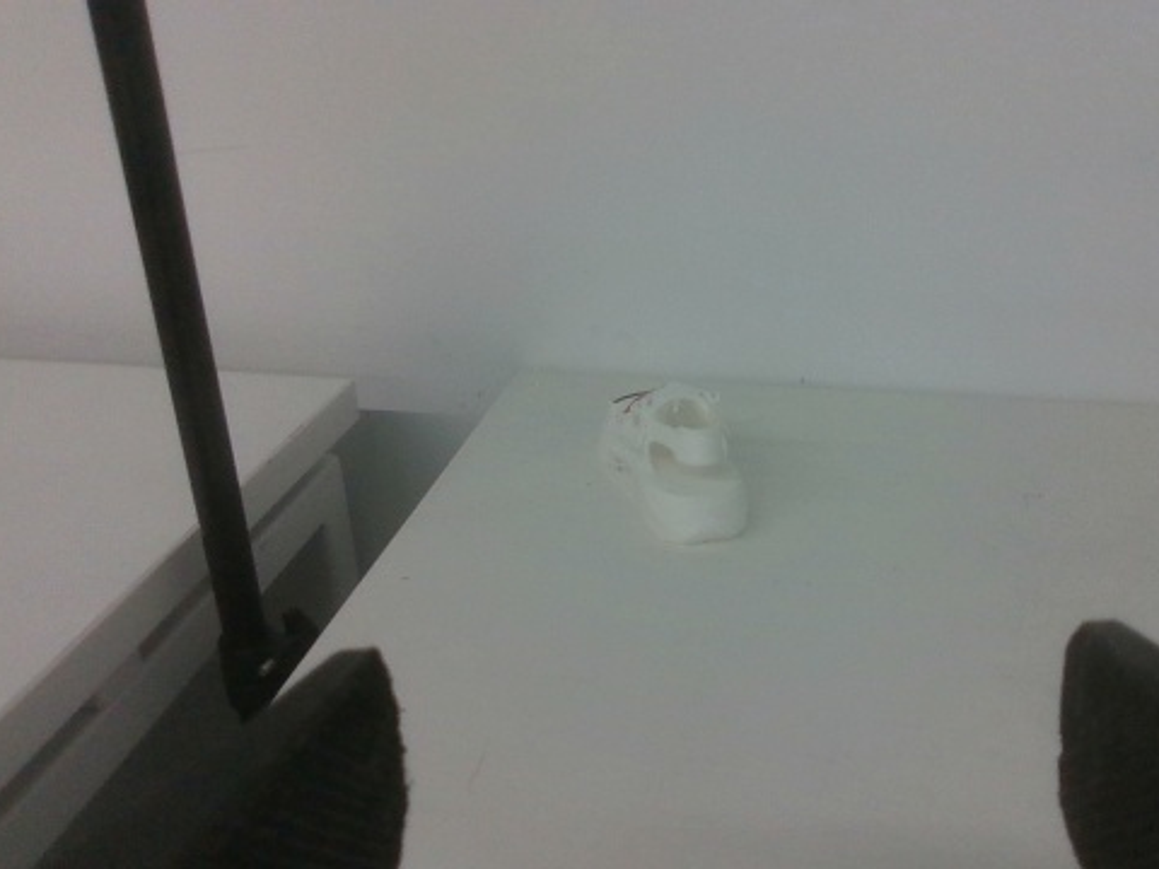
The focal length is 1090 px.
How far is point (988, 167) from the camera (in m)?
0.59
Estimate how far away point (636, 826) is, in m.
0.35
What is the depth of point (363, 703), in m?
0.11
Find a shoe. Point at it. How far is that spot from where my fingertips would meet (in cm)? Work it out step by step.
Where the fingertips would meet: at (738, 719), depth ≈ 11.9 cm
Shoe: at (662, 438), depth ≈ 51.6 cm
Ahead = object depth - fingertip depth = 51.6 - 11.9 = 39.7 cm
Right of the fingertips ≈ -2.2 cm
Down from the fingertips ≈ -3.0 cm
Straight-line distance = √(ahead² + right² + down²) = √(39.7² + (-2.2)² + (-3.0)²) = 39.9 cm
